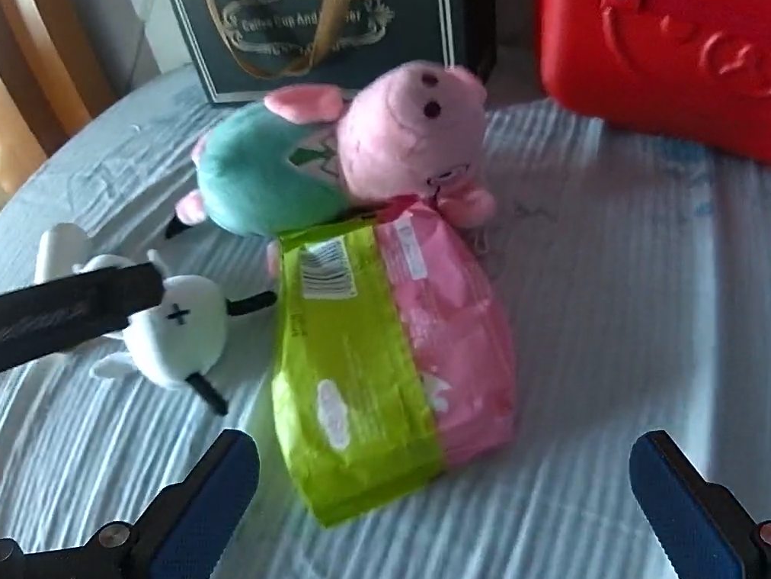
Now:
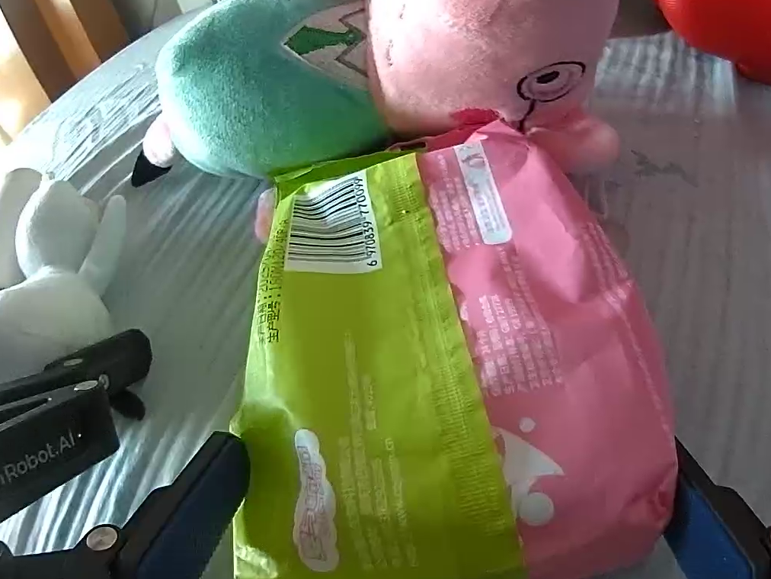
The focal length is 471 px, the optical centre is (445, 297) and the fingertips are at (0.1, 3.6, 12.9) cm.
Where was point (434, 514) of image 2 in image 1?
[393, 410]
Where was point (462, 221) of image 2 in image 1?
[400, 266]
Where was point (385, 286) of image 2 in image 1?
[361, 304]
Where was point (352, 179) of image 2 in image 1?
[335, 242]
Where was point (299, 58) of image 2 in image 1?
[297, 168]
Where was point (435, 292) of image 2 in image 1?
[387, 306]
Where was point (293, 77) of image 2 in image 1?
[294, 179]
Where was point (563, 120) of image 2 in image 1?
[461, 191]
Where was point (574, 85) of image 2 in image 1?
[463, 175]
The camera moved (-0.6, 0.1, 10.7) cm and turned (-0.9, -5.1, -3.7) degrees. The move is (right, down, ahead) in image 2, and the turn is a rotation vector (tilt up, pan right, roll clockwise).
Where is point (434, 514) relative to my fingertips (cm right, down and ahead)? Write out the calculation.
In image 1: (393, 410)
Lens distortion: large, but it has little effect on this depth
With the camera's turn undone = (393, 410) rotated by (0.9, 5.1, 3.7) degrees = (428, 399)
Parallax in y = 399 - 514 = -115 px
Pixels from centre = 399 - 297 = 102 px
Depth = (focal length × move down - pixels from centre × move ahead) / parallax = (471 × 0.1 - 102 × 10.7) / (-115) = (47.1 - 1091.4) / (-115) = -1044.3 / (-115) = 9.1 cm
Right of the camera ≈ -0.2 cm
Down from the camera ≈ 4.5 cm
Offset = (right, down, depth) - fingertips = (-0.2, 4.5, 9.1) - (0.1, 3.6, 12.9) = (-0.3, 0.9, -3.8) cm
Between the fingers? maybe
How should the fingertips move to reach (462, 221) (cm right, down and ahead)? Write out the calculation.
In image 1: (400, 266)
Lens distortion: too large to triangulate
Depth ≈ 12.8 cm
Right of the camera = (x - centre x) × depth / focal length = (462 - 445) × 12.8 / 471 = 0.5 cm
Down from the camera = (y - centre y) × depth / focal length = (221 - 297) × 12.8 / 471 = -2.1 cm
Offset = (right, down, depth) - fingertips = (0.5, -2.1, 12.8) - (0.1, 3.6, 12.9) = (0.4, -5.7, -0.1) cm
Between the fingers? no
